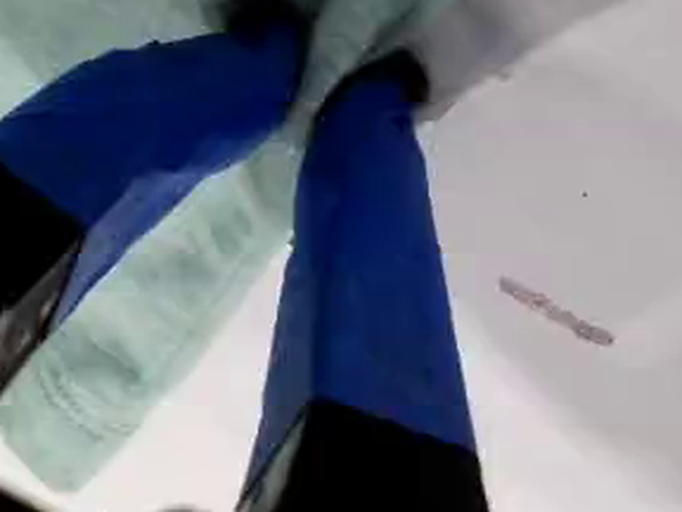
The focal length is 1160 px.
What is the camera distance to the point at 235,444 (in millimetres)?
245

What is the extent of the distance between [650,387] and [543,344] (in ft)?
0.06

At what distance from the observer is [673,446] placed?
199 mm

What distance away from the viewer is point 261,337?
218 mm

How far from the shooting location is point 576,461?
0.688ft

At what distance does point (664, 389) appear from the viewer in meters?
0.19

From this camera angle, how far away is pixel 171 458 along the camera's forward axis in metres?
0.26

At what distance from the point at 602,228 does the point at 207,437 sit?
0.354 feet

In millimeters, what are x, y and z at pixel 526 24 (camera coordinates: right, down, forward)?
(25, -32, 158)

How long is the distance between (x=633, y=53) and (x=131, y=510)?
0.17m

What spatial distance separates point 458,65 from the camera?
166mm

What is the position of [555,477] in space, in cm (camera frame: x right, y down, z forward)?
(3.9, 4.0, 21.4)

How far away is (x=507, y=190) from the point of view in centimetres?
17.7

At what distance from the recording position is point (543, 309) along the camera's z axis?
190 millimetres

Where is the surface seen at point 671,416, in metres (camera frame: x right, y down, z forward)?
(0.054, 0.026, 0.194)
